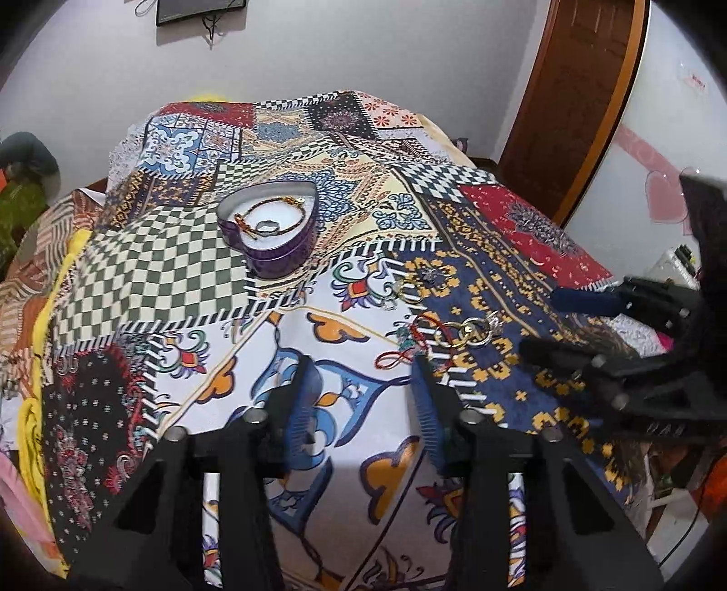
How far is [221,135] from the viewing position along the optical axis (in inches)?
17.16

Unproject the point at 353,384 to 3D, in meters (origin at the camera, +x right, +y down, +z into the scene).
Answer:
(-0.005, 0.045, 0.133)

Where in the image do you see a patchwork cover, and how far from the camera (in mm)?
(191, 268), 220 mm

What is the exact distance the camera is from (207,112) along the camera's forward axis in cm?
47.4

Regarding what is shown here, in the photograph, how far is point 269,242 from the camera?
0.706ft

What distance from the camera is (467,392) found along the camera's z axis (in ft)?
0.432

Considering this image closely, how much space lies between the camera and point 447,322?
0.555ft

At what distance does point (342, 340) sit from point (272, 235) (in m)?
0.117

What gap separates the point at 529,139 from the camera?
5.047 ft

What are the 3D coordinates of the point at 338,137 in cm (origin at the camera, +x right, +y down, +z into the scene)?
(-4.4, -26.3, 42.2)

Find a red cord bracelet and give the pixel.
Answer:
[409,346]

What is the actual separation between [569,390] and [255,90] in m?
1.477

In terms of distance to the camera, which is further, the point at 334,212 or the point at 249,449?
the point at 334,212

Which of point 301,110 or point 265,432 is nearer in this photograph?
point 265,432

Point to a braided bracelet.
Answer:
(273, 207)

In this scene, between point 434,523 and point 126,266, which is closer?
point 434,523

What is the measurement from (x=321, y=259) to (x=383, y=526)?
0.189 meters

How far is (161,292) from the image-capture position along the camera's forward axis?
200 millimetres

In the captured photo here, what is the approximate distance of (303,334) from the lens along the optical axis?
0.163 m

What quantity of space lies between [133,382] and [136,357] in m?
0.021
